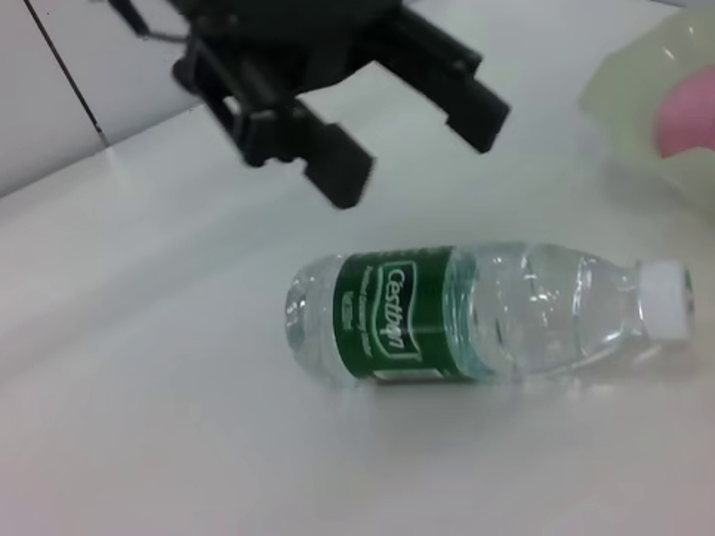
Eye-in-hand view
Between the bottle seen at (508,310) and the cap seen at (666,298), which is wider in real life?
The bottle.
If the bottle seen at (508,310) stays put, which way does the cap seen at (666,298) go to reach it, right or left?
Left.
